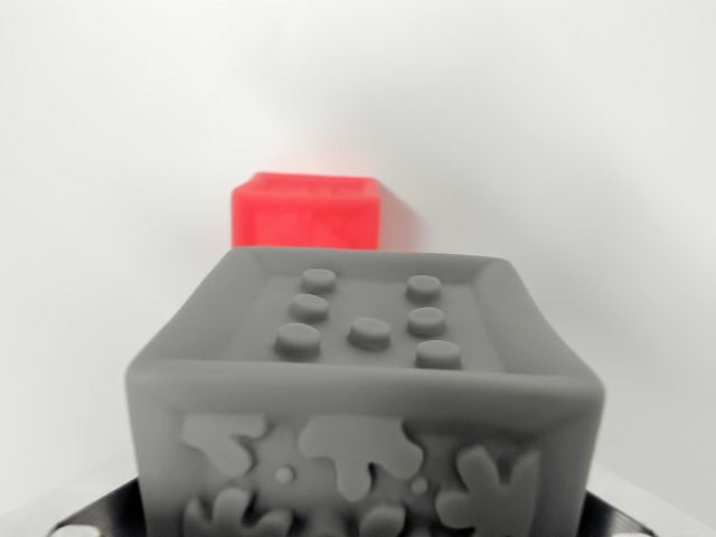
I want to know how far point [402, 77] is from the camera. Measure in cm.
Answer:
The depth is 24.2 cm.
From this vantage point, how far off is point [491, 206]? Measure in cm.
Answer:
Approximately 25.7 cm.
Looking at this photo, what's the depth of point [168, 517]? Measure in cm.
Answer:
That's 7.6 cm.
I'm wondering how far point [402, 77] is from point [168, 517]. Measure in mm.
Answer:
Just about 206 mm.
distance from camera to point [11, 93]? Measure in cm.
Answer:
It's 24.3 cm away.
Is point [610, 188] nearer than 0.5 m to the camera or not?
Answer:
Yes
